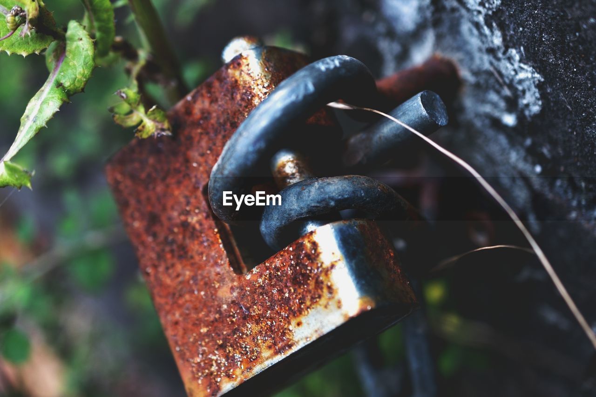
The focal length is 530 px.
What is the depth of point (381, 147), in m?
0.132
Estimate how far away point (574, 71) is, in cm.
12.3
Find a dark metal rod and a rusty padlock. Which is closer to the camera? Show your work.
Dark metal rod: pixel (283, 121), depth: about 10.6 cm
Rusty padlock: pixel (212, 265), depth: about 13.6 cm
Compare the depths: 10.6 < 13.6
Closer to the camera: dark metal rod
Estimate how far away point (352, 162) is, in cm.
13.7
